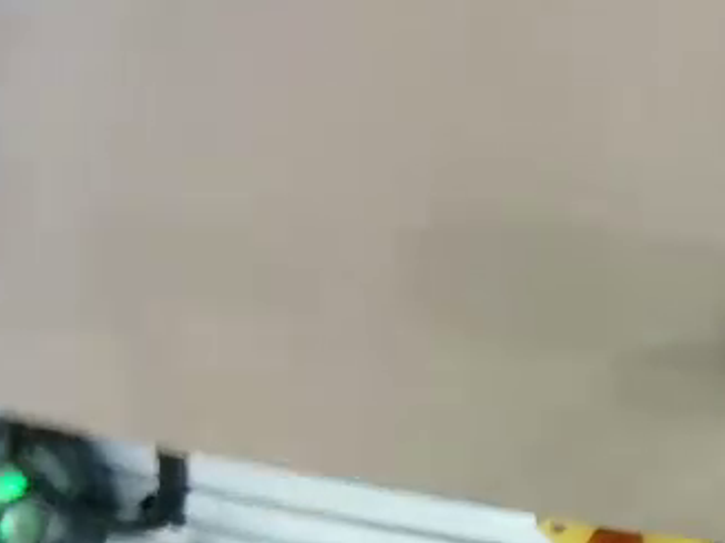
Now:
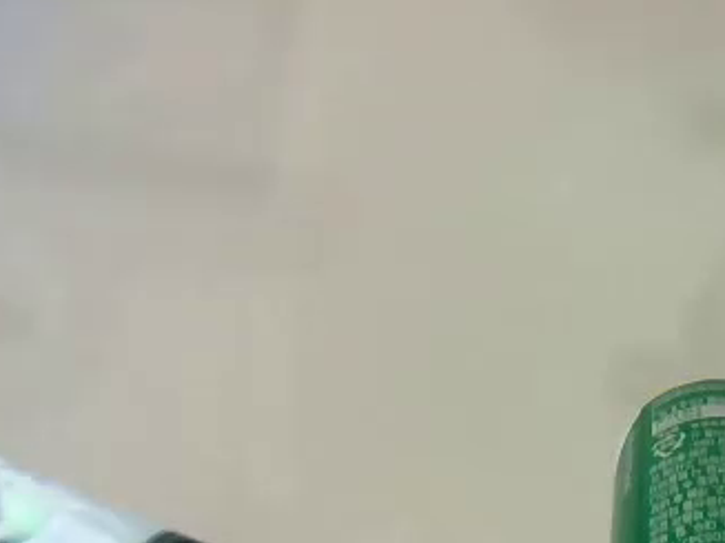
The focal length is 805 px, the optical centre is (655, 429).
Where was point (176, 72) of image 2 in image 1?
out of view
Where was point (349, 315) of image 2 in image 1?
[28, 149]
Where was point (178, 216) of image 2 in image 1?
out of view
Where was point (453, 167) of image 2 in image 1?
out of view
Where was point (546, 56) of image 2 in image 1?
out of view
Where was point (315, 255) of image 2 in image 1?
[3, 103]
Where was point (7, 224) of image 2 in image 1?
out of view
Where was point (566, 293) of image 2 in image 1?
[176, 59]
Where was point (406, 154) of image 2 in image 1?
out of view
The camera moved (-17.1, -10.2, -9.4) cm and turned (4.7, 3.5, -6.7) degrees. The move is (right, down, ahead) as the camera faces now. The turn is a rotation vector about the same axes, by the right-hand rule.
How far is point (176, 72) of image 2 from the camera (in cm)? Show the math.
Same point in image 1: out of view, so can't triangulate
Depth ≈ 36.2 cm
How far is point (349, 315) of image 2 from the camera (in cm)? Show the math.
Same point in image 1: (28, 149)
Lens distortion: too large to triangulate
Depth ≈ 40.0 cm
